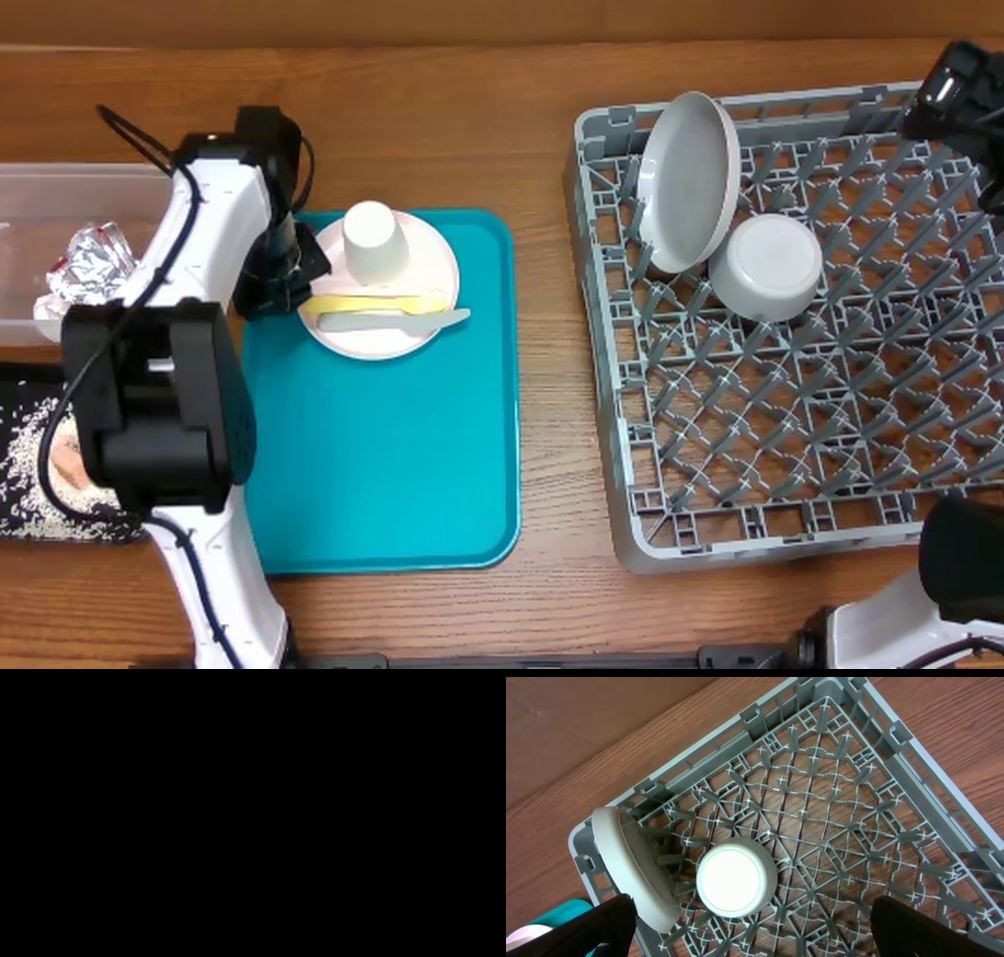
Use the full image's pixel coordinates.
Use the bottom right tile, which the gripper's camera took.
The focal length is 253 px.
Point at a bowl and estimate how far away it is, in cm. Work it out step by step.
Position in the image: (732, 881)
Endpoints: (696, 878), (777, 878)
Span in the image = 777 - 696 = 81 px
Real span ≈ 11.4 cm
Distance from the camera = focal length · real span / span in the image = 253 · 11.4 / 81 = 35.6 cm
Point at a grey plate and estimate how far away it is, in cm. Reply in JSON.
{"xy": [631, 872], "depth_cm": 25.8}
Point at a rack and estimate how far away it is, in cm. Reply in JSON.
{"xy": [856, 794], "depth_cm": 40.6}
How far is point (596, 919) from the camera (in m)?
0.07
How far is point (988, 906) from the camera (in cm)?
35.5
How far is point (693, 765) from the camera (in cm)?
40.7
